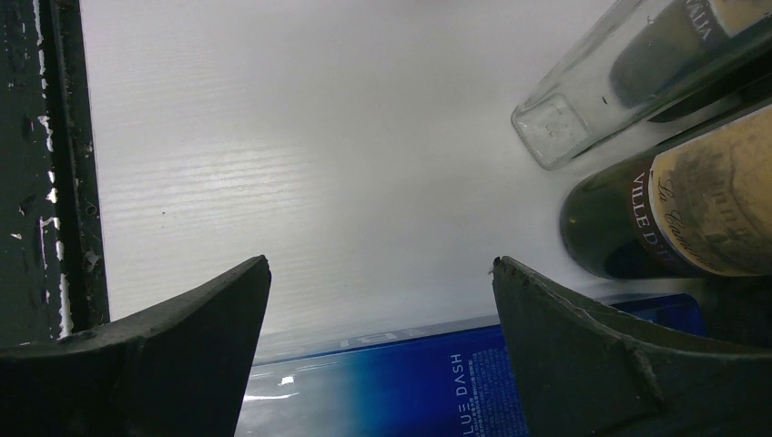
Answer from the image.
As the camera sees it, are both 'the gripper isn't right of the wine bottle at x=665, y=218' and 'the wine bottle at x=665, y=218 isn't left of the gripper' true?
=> yes
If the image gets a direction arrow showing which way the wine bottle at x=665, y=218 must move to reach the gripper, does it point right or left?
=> left
